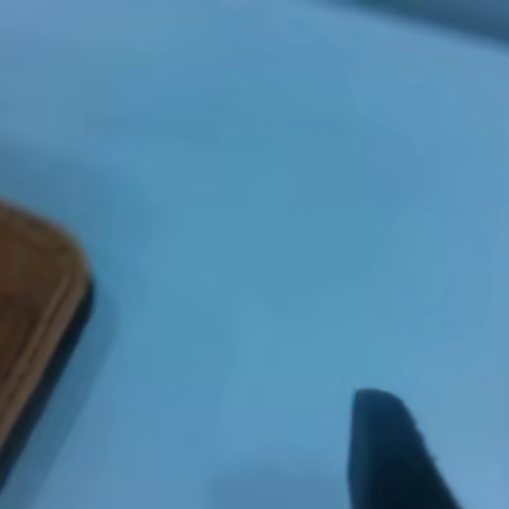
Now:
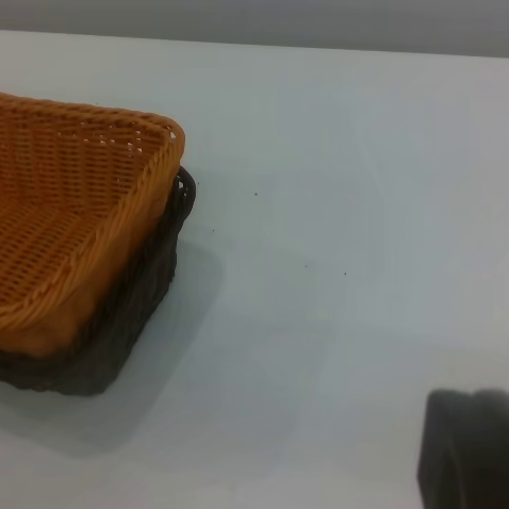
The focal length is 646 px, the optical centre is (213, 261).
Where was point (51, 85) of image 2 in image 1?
out of view
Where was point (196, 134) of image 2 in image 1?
[88, 140]
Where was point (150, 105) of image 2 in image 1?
[33, 88]
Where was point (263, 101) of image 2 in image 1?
[164, 97]
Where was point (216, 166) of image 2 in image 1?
[111, 189]
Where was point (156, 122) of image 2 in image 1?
[47, 236]
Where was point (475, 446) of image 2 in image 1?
on the gripper
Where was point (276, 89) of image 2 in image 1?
[178, 80]
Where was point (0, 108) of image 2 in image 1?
out of view
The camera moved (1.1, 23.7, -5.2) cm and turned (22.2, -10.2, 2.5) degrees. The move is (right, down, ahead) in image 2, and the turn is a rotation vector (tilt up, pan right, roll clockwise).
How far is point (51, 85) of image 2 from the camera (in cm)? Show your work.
In image 1: out of view, so can't triangulate
Depth by eye: about 67.7 cm
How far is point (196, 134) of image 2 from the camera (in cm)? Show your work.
In image 1: (88, 140)
Lens distortion: small
Corrected for the turn = (88, 140) rotated by (-22.2, 10.2, -2.5) degrees = (206, 397)
Disparity in y = 397 - 134 = 263 px
Pixels from centre = 397 - 261 = 136 px
Depth = (focal length * move down - pixels from centre * move ahead) / disparity = (646 * 23.7 - 136 * (-5.2)) / 263 = (15310.2 - (-707.2)) / 263 = 16017.4 / 263 = 60.9 cm
